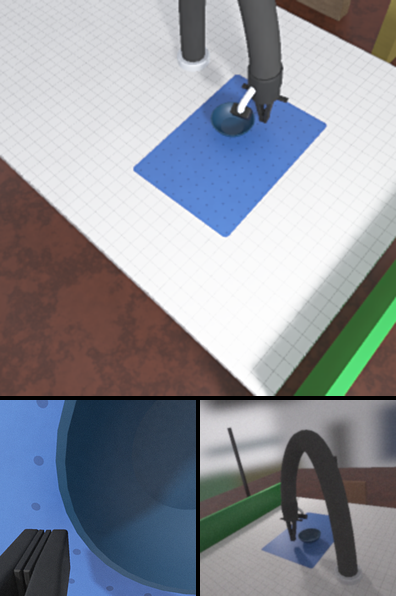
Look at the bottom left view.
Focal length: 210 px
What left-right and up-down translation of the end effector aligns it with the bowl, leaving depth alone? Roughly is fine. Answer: 58mm to the right and 26mm up.
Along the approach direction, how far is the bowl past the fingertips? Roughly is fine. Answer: Around 12mm forward.
